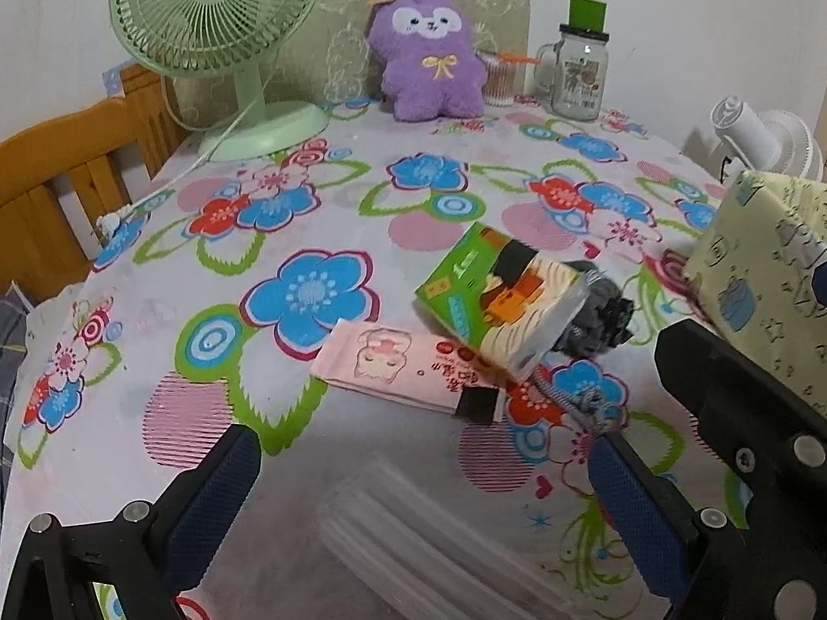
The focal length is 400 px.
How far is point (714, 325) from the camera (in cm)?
21.4
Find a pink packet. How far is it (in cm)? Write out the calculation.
Position in the image: (419, 369)
Opposite edges: (322, 345), (503, 389)
Size in pixels = sqrt((503 - 322)^2 + (389 - 345)^2) = 186 px
Physical size: about 9.2 cm
Distance from the camera = focal length * physical size / size in pixels = 400 * 9.2 / 186 = 19.8 cm
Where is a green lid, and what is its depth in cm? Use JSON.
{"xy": [586, 15], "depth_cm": 37.8}
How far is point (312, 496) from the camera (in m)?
0.149
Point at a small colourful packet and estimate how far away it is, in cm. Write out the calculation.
Position in the image: (498, 293)
Opposite edges: (465, 343), (535, 250)
Size in pixels = sqrt((535 - 465)^2 + (343 - 250)^2) = 116 px
Physical size: about 5.3 cm
Distance from the camera = focal length * physical size / size in pixels = 400 * 5.3 / 116 = 18.3 cm
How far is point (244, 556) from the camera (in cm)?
12.7
